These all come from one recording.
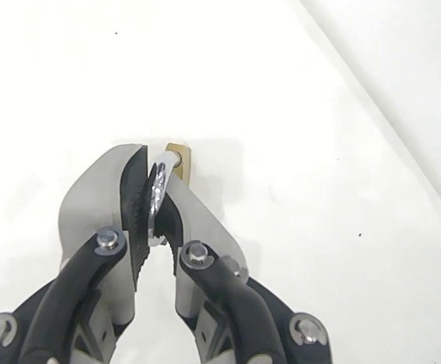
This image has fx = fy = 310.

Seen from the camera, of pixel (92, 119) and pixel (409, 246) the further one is pixel (409, 246).
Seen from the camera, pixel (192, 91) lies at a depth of 16.0 centimeters.
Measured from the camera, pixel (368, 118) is 17.6 centimeters away.
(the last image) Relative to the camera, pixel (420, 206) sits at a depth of 18.5 centimeters.
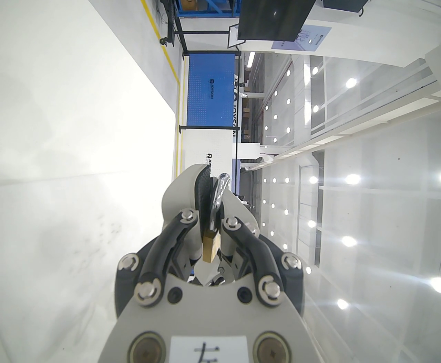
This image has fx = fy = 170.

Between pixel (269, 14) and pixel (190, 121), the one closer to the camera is pixel (269, 14).
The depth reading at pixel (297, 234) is 749.6 centimeters.
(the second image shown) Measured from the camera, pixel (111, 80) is 26.9 centimeters away.
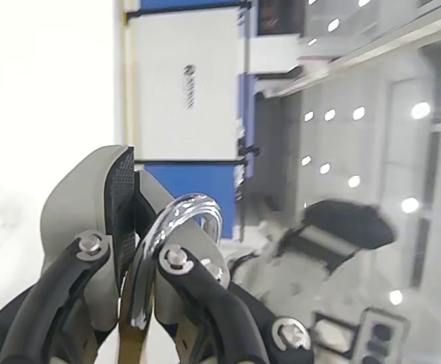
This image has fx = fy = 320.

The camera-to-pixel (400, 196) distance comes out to 841.8 centimeters.
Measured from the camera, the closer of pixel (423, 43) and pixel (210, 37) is pixel (210, 37).
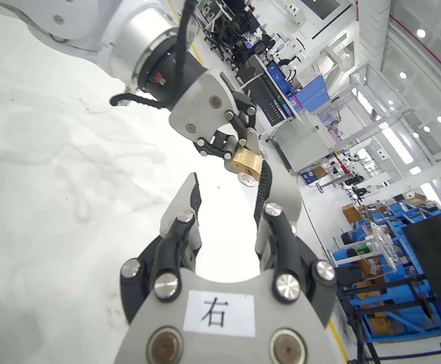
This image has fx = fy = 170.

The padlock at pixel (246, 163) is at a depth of 17.5 centimeters.
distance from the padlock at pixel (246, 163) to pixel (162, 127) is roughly 29.2 centimeters
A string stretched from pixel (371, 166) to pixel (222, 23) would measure 581.1 centimeters.
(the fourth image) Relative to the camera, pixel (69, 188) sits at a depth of 21.2 centimeters.
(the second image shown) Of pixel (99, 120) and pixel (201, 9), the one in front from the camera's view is pixel (99, 120).
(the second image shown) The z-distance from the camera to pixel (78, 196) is 21.8 centimeters.
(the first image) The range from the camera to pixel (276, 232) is 17.4 centimeters.
